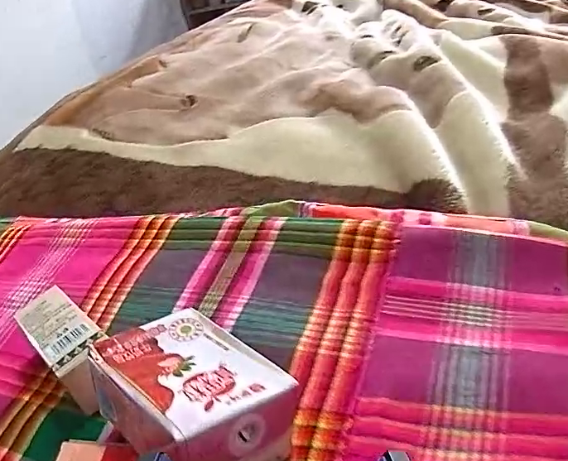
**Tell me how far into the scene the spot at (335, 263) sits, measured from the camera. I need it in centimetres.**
26.9 centimetres, roughly.

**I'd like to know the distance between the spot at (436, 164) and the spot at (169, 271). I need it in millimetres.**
Around 260 millimetres.

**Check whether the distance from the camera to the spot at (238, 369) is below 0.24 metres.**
Yes

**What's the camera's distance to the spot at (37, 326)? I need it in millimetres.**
About 230 millimetres from the camera.

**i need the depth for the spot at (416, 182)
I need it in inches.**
Looks like 16.7 inches.

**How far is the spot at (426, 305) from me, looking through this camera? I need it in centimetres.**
23.6 centimetres from the camera.

